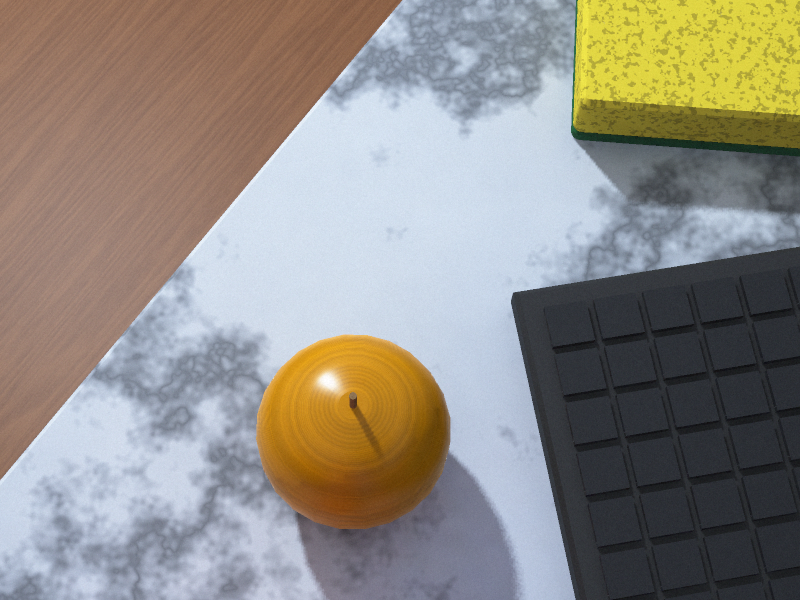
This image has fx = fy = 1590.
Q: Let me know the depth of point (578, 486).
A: 57.5 cm.
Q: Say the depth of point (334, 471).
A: 53.1 cm.
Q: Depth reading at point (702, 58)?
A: 61.9 cm.
